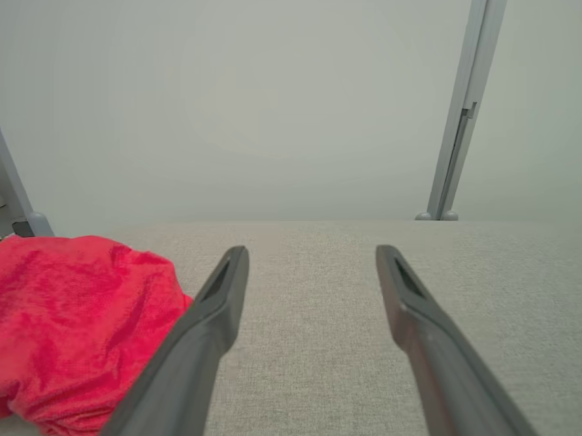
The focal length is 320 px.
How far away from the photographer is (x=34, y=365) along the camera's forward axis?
20.9 centimetres

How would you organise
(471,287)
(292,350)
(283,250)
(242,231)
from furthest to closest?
(242,231) → (283,250) → (471,287) → (292,350)

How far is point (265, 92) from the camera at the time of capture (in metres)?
0.675

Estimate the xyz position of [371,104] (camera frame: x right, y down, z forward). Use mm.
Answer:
(170, -239, 671)

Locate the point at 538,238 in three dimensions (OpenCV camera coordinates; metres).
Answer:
(0.352, 0.029, 0.418)

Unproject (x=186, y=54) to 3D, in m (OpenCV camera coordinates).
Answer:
(-0.202, -0.319, 0.652)

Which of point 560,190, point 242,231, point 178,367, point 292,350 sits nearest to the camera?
point 178,367

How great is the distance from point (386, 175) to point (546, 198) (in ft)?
1.384

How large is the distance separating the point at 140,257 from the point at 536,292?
405 millimetres

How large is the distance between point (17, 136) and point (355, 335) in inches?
33.66

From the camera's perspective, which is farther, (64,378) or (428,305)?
(64,378)

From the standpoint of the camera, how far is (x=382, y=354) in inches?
9.96

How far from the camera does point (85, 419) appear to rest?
0.202 meters

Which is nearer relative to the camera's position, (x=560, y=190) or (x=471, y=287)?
(x=471, y=287)

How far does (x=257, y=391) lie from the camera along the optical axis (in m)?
0.233

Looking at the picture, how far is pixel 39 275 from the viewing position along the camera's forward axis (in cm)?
25.8

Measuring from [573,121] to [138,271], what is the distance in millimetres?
895

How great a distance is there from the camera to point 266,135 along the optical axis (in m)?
0.713

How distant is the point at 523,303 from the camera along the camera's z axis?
0.296 metres

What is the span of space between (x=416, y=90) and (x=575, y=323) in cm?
53.0

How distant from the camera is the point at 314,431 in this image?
206 mm

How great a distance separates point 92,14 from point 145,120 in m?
0.204

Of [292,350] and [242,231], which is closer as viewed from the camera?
[292,350]
